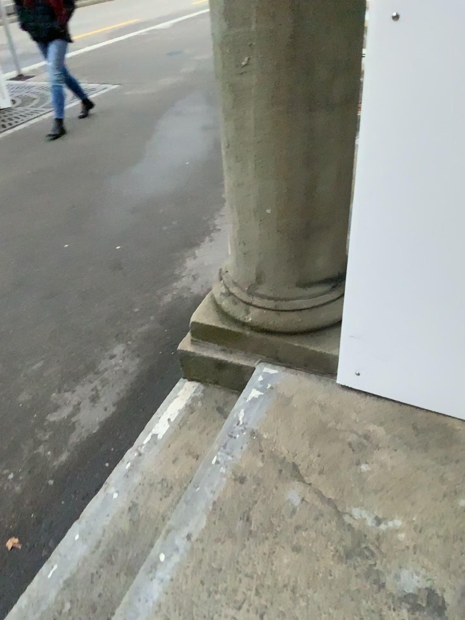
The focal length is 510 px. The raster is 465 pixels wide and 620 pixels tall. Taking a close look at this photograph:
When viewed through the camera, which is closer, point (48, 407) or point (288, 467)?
point (288, 467)

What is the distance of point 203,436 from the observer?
177 centimetres

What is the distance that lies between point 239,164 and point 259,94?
0.22 metres

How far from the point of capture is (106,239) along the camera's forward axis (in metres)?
3.18

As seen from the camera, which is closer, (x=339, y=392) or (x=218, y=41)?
(x=218, y=41)

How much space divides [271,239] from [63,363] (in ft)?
3.86

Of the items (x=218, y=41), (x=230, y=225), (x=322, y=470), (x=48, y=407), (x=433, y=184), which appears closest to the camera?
(x=433, y=184)

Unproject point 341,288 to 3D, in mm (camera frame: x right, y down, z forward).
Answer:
(366, -50, 1702)

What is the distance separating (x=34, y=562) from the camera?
4.87 feet

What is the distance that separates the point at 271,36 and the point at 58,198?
9.47 feet

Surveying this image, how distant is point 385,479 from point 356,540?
0.66 feet

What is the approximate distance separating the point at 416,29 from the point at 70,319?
1995mm

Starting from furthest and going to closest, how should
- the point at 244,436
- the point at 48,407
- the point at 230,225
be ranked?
the point at 48,407, the point at 230,225, the point at 244,436

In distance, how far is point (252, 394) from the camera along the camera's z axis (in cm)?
170

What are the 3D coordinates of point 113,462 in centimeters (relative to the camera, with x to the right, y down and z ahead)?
(-40, 55, 175)

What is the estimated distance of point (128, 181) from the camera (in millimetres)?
3945

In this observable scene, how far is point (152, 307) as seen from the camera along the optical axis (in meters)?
2.55

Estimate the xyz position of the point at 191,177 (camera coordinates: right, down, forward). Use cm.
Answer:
(-31, -97, 393)

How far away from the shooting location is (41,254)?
311cm

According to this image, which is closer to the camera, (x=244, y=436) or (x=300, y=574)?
(x=300, y=574)

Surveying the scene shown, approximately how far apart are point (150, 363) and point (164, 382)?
161 millimetres

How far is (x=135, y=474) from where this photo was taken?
5.49 ft

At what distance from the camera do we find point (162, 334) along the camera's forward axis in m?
2.36
